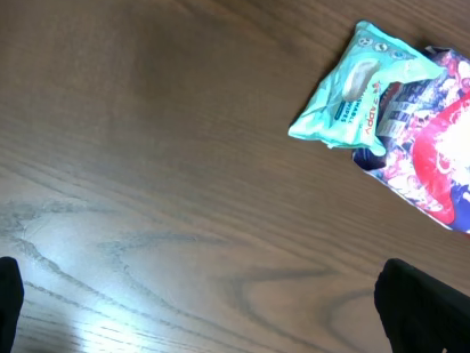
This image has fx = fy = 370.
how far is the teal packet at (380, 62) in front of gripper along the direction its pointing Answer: 23.6 cm.
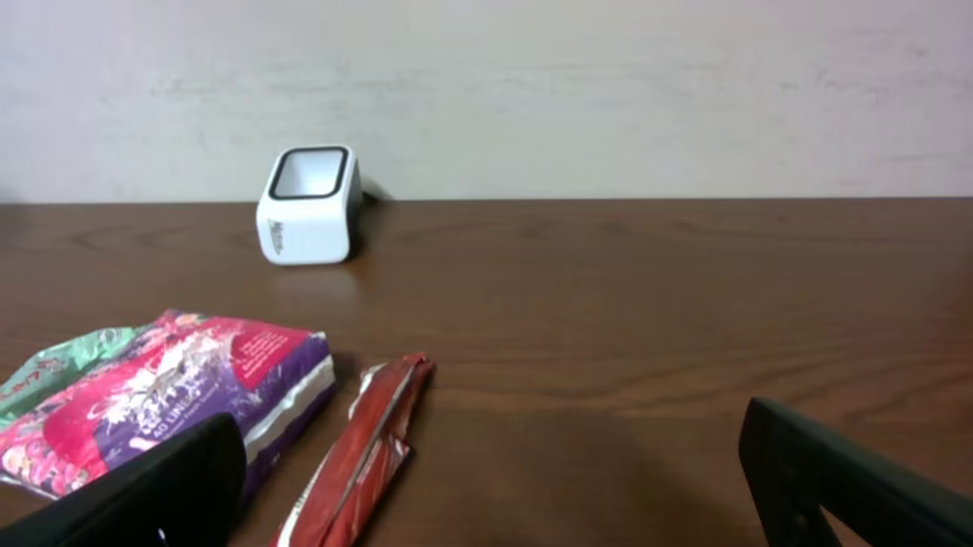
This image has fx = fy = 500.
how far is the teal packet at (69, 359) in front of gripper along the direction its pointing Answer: 18.2 cm.
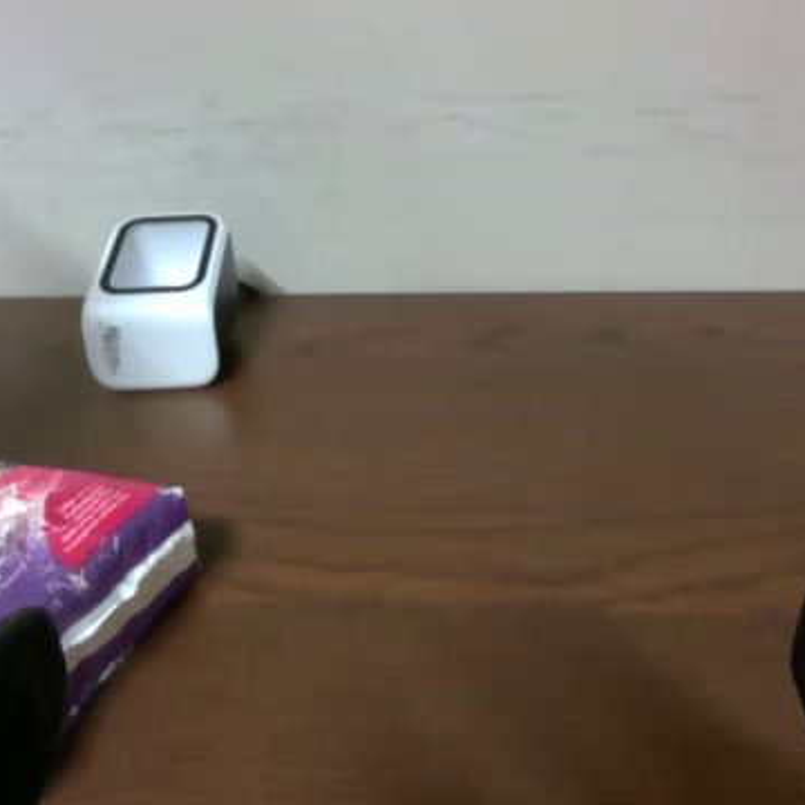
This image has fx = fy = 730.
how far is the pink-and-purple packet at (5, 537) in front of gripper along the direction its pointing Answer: 15.6 cm.
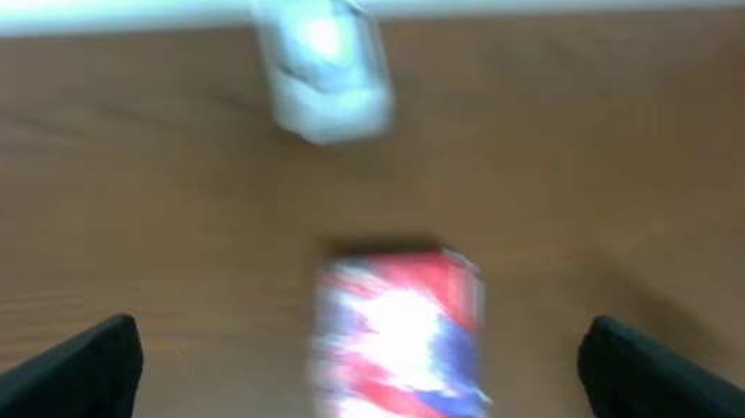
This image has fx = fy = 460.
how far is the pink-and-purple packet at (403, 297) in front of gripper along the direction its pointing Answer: 22.4 cm.
